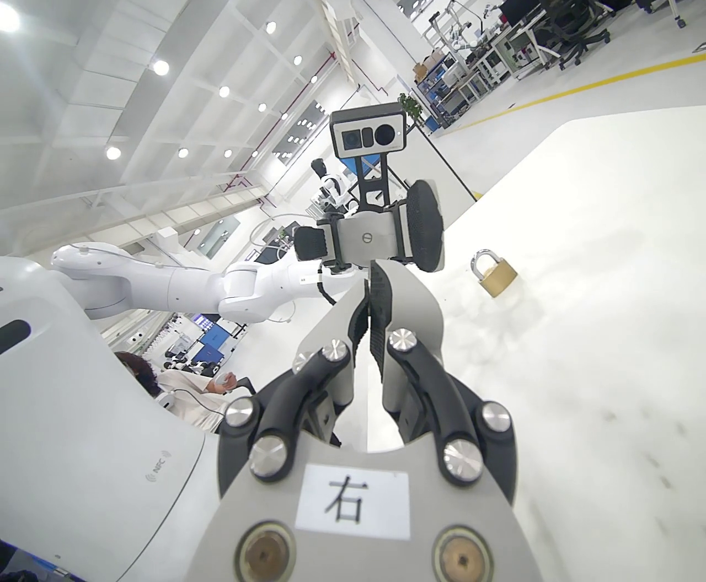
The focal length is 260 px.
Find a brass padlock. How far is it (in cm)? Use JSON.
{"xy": [496, 279], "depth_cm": 34.2}
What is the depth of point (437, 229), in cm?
18.8
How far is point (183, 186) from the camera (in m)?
5.190
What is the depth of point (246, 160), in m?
6.161
